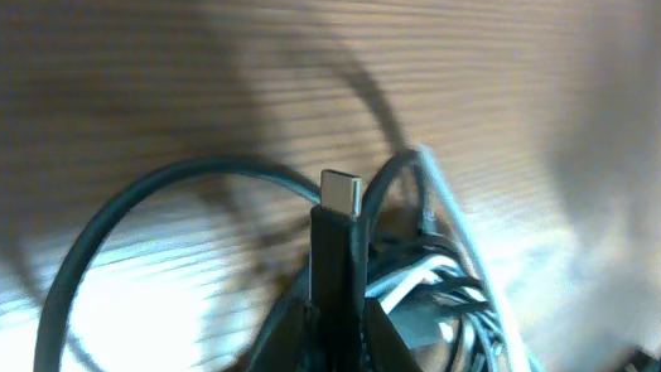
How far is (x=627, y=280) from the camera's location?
377mm

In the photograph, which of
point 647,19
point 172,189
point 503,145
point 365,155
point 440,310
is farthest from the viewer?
point 647,19

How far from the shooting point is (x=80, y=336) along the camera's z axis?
105 mm

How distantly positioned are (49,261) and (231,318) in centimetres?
5.4

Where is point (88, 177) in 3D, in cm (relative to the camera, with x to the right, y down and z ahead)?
(-5.7, -0.2, 9.6)

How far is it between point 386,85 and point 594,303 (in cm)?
31.1

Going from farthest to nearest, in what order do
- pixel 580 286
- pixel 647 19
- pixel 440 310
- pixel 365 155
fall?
pixel 580 286
pixel 647 19
pixel 440 310
pixel 365 155

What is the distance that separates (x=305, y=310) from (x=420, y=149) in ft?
0.321

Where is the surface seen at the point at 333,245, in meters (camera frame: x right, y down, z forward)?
(0.001, 0.011, 0.075)

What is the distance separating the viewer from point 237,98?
11.2cm

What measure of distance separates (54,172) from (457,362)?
7.31 inches

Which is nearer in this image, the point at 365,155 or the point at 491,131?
the point at 365,155

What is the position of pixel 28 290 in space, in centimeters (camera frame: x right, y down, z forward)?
(-7.0, 2.4, 9.5)

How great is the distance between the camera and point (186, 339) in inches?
4.84

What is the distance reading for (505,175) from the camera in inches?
8.00

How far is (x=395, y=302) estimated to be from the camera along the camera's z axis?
0.158 m

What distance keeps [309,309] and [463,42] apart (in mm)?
126

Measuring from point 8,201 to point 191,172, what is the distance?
39 mm

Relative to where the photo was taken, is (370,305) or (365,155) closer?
(370,305)

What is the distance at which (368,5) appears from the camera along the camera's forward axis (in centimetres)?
12.9

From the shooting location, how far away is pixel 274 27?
112 mm

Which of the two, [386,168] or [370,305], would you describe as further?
[386,168]

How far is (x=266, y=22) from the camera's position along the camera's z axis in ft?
0.363
